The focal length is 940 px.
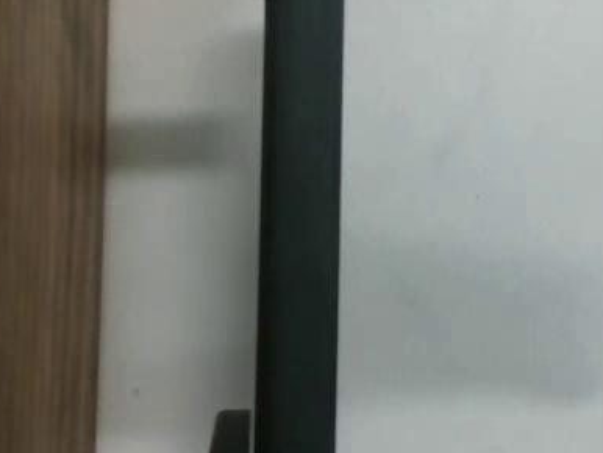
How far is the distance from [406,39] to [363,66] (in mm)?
13

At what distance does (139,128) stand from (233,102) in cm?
2.5

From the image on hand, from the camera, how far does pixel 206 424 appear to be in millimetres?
241

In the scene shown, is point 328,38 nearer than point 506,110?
Yes

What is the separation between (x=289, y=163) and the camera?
0.145 metres

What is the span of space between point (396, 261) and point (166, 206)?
61 millimetres

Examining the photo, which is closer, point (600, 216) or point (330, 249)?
point (330, 249)

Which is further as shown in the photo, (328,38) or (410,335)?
(410,335)

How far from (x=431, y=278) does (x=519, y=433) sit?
0.045m

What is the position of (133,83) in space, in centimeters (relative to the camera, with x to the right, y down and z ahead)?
(-4.4, -3.7, 25.0)

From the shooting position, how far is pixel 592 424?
240mm

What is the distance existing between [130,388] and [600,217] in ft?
0.423

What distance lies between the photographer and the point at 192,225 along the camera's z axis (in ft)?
0.807

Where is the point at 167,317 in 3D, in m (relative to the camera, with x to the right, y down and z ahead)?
(-0.035, 0.024, 0.244)

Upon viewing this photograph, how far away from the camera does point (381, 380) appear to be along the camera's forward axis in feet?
0.793

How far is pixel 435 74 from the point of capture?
0.818ft

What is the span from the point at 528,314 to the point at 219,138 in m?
0.092

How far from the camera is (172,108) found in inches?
9.80

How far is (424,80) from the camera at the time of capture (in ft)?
0.818

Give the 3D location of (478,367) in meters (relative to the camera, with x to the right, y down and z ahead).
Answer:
(0.046, 0.036, 0.242)

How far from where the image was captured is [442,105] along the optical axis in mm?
249
